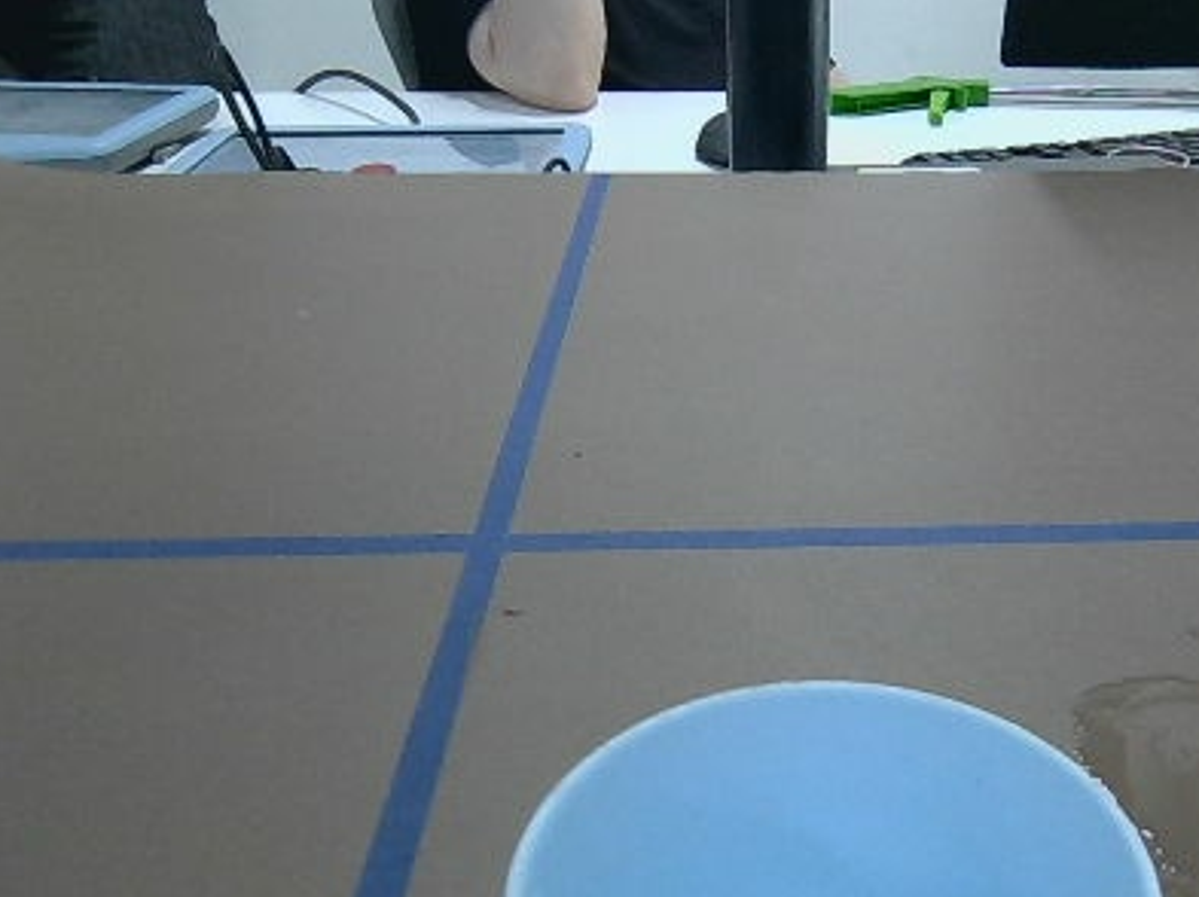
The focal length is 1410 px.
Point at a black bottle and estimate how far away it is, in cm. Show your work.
Pixel: (776, 35)
Edges: (727, 25), (828, 25)
Size in pixels = 828 − 727 = 101 px
Real size ≈ 6.8 cm
Depth = focal length × real size ÷ size in pixels = 1410 × 6.8 ÷ 101 = 94.9 cm
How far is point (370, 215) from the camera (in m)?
0.680
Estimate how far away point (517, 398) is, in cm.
49.6
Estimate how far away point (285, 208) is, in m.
0.688
